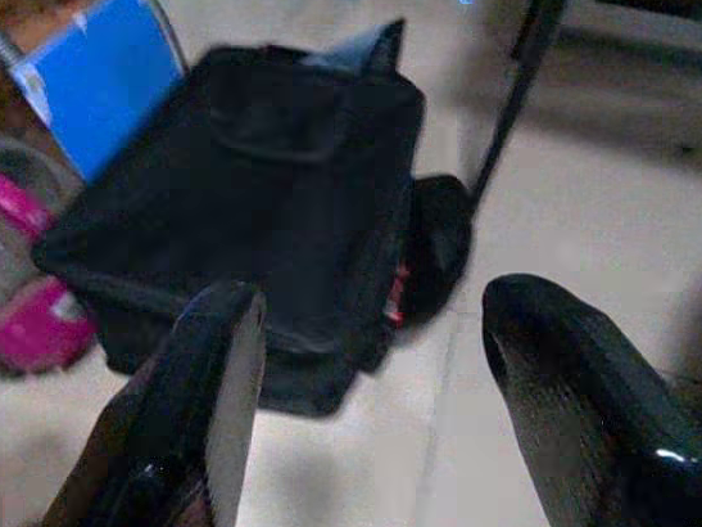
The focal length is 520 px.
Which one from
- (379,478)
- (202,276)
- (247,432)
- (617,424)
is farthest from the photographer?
(379,478)

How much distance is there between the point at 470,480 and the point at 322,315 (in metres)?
0.301

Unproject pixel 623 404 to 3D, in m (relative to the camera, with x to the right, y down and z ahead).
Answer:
(0.032, 0.017, 0.064)

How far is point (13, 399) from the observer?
65.8 cm

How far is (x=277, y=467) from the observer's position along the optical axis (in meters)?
0.623

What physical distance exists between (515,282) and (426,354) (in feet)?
2.092

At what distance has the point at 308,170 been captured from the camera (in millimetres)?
622

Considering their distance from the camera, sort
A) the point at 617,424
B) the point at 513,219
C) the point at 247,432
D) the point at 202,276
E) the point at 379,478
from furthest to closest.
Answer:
the point at 513,219, the point at 379,478, the point at 202,276, the point at 247,432, the point at 617,424

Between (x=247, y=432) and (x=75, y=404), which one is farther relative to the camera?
(x=75, y=404)

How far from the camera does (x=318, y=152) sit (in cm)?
64.5

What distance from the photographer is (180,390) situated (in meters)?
0.063

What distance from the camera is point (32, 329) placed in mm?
578

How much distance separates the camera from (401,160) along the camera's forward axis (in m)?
0.633

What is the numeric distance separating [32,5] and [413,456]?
80.2 cm

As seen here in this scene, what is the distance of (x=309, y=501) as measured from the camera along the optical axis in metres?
0.604

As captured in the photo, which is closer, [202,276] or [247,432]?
[247,432]

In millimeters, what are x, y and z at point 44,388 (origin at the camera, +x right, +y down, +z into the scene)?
(-400, 163, 666)

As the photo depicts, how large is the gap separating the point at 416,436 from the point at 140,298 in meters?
0.371

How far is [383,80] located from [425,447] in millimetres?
490

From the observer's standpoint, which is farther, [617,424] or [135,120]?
[135,120]

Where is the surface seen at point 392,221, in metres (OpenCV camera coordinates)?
(0.044, -0.046, 0.567)

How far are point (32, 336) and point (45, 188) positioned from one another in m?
0.170

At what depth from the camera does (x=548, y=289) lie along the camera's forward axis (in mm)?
88
